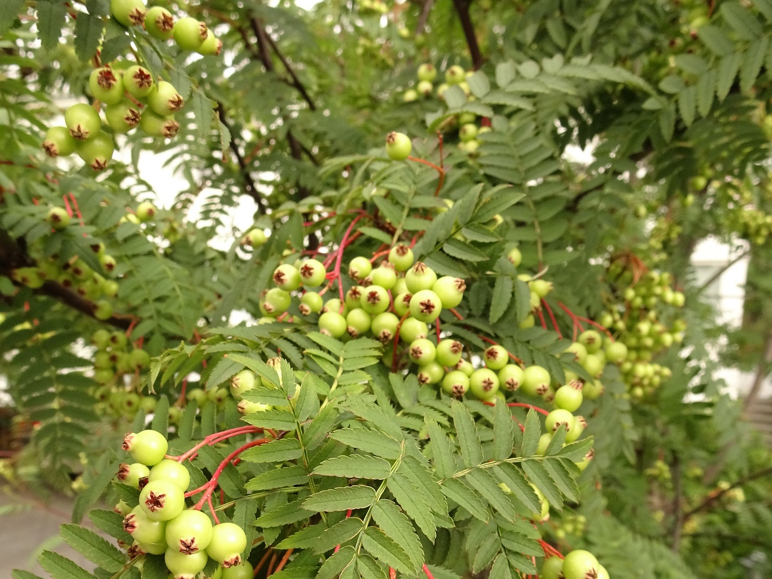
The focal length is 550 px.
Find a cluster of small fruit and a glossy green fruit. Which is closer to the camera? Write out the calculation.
Cluster of small fruit: at (642, 324), depth ≈ 27.7 cm
Glossy green fruit: at (189, 532), depth ≈ 10.9 cm
Depths: 10.9 < 27.7
Answer: glossy green fruit
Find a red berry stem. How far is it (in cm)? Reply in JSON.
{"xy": [215, 440], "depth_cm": 13.2}
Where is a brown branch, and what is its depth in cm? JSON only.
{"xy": [242, 164], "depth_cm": 30.5}
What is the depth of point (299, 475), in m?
0.120
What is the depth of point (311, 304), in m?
0.163
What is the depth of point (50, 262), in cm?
22.2
